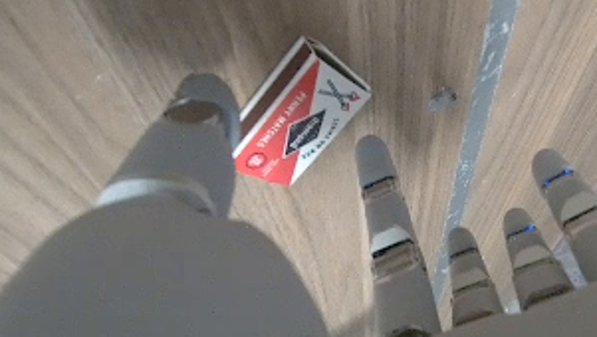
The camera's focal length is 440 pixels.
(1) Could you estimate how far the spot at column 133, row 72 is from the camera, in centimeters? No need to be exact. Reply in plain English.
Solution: The depth of the spot at column 133, row 72 is 16cm.
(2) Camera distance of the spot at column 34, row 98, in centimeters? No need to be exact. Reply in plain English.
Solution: The spot at column 34, row 98 is at a depth of 15cm.
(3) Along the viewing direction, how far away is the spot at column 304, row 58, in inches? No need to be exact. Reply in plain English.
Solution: The spot at column 304, row 58 sits 7in from the camera.
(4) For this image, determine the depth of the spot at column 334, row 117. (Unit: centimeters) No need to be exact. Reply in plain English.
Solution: The camera sees the spot at column 334, row 117 at a depth of 19cm.
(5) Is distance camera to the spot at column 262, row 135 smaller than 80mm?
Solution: No
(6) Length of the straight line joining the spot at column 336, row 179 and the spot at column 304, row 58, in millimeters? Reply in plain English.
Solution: The Euclidean distance from the spot at column 336, row 179 to the spot at column 304, row 58 measures 85mm.
